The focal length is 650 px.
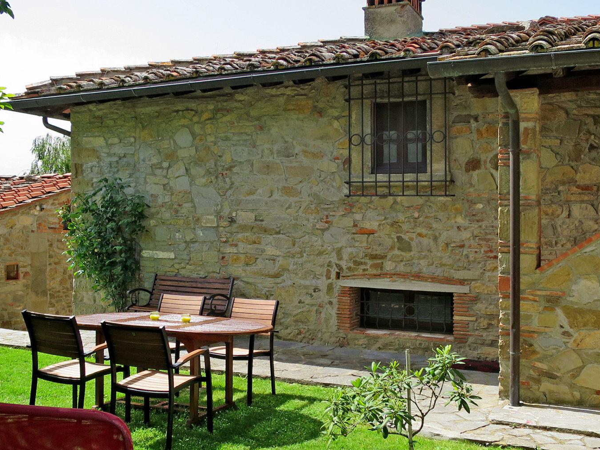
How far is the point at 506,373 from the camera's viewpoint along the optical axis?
17.8 ft

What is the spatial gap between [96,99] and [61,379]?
5010 mm

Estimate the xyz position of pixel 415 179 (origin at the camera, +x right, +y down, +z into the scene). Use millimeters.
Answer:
(1317, -514, 7478)

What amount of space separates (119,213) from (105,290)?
1.13m

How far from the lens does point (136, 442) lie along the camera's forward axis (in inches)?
176

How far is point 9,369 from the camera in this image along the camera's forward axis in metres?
6.71

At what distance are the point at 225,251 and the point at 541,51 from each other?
15.8ft

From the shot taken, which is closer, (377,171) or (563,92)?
(563,92)

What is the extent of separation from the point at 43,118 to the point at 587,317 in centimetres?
790

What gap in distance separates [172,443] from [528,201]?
3392 millimetres

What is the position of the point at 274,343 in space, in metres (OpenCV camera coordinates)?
(-0.33, 1.49, 8.14)

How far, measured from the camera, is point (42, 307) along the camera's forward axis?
12.9 metres

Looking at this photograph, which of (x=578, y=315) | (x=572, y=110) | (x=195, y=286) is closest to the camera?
(x=578, y=315)

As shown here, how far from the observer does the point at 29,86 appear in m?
9.38

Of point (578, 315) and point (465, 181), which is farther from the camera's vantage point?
point (465, 181)

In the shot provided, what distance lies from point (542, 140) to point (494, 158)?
57 centimetres

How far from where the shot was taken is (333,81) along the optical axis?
26.1 ft

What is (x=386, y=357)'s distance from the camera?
7281 mm

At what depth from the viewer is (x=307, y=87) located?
26.6 feet

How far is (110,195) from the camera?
9.04 meters

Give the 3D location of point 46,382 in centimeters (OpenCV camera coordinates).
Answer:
(-250, 155, 635)

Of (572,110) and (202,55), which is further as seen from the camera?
(202,55)

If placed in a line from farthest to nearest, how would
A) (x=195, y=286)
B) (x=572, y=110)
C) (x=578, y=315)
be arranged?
1. (x=195, y=286)
2. (x=572, y=110)
3. (x=578, y=315)
